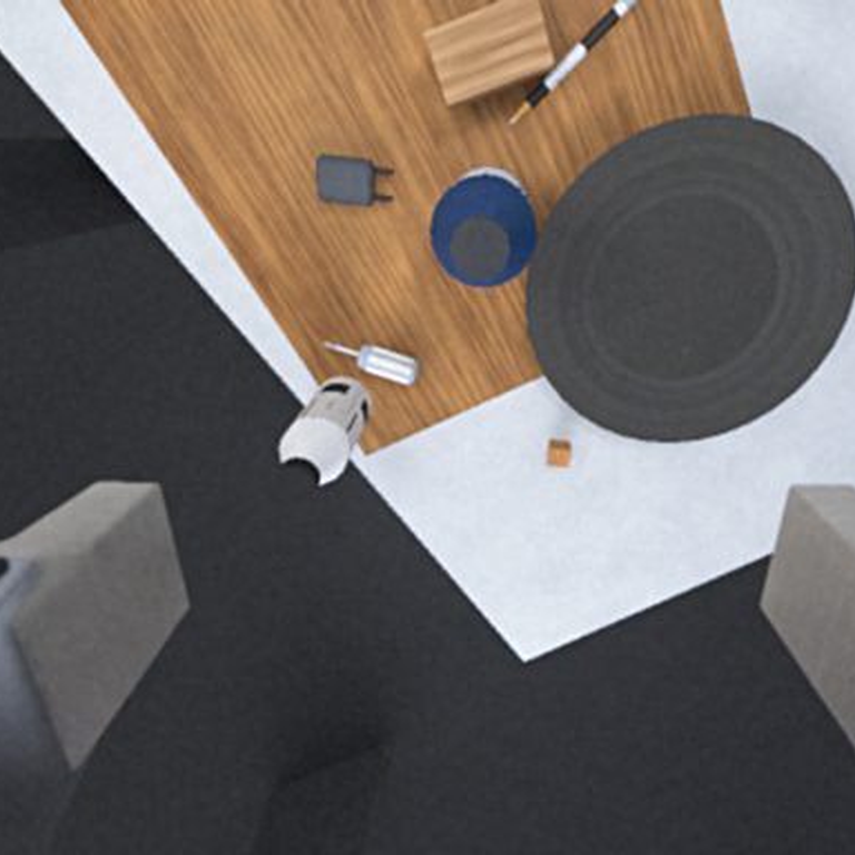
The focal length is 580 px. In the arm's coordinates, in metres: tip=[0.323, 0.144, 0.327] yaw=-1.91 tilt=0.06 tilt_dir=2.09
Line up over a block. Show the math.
Block: at (490, 50)
Spot straight below the gripper: (496, 262)
Error right in the picture ≈ -0.007 m
Error up in the picture ≈ 0.107 m
Picture right, in the arm's axes = (cos(yaw), sin(yaw)) = (cos(-1.91), sin(-1.91)) = (-0.333, -0.943)
Picture up, in the arm's axes = (-sin(yaw), cos(yaw)) = (0.943, -0.333)
Move = error right × picture right + error up × picture up = -0.007 × (-0.333, -0.943) + 0.107 × (0.943, -0.333) = (0.103, -0.029) m
Goal = tip + move = (0.323, 0.144) + (0.103, -0.029) = (0.426, 0.115) m
Distance to move = √(0.103² + (-0.029)²) = 0.107 m
Lined up before the move (within 0.02 m)? 0.107 ≥ 0.02, so no
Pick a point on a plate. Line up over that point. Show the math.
Plate: at (693, 279)
Spot straight below the gripper: (496, 262)
Error right in the picture ≈ 0.158 m
Error up in the picture ≈ -0.045 m
Picture right, in the arm's axes = (cos(yaw), sin(yaw)) = (cos(-1.91), sin(-1.91)) = (-0.333, -0.943)
Picture up, in the arm's axes = (-sin(yaw), cos(yaw)) = (0.943, -0.333)
Move = error right × picture right + error up × picture up = 0.158 × (-0.333, -0.943) + (-0.045) × (0.943, -0.333) = (-0.095, -0.134) m
Goal = tip + move = (0.323, 0.144) + (-0.095, -0.134) = (0.228, 0.010) m
Distance to move = √((-0.095)² + (-0.134)²) = 0.164 m
Lined up before the move (within 0.02 m)? 0.164 ≥ 0.02, so no
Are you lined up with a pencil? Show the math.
Pencil: at (575, 56)
Spot straight below the gripper: (496, 262)
Error right in the picture ≈ 0.051 m
Error up in the picture ≈ 0.107 m
Picture right, in the arm's axes = (cos(yaw), sin(yaw)) = (cos(-1.91), sin(-1.91)) = (-0.333, -0.943)
Picture up, in the arm's axes = (-sin(yaw), cos(yaw)) = (0.943, -0.333)
Move = error right × picture right + error up × picture up = 0.051 × (-0.333, -0.943) + 0.107 × (0.943, -0.333) = (0.084, -0.084) m
Goal = tip + move = (0.323, 0.144) + (0.084, -0.084) = (0.407, 0.060) m
Distance to move = √(0.084² + (-0.084)²) = 0.119 m
Lined up (within 0.02 m)? 0.119 ≥ 0.02, so no
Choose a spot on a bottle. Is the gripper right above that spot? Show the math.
Bottle: at (484, 234)
Spot straight below the gripper: (496, 262)
Error right in the picture ≈ -0.006 m
Error up in the picture ≈ 0.013 m
Picture right, in the arm's axes = (cos(yaw), sin(yaw)) = (cos(-1.91), sin(-1.91)) = (-0.333, -0.943)
Picture up, in the arm's axes = (-sin(yaw), cos(yaw)) = (0.943, -0.333)
Move = error right × picture right + error up × picture up = -0.006 × (-0.333, -0.943) + 0.013 × (0.943, -0.333) = (0.014, 0.001) m
Goal = tip + move = (0.323, 0.144) + (0.014, 0.001) = (0.337, 0.145) m
Distance to move = √(0.014² + 0.001²) = 0.014 m
Lined up (within 0.02 m)? 0.014 < 0.02, so yes
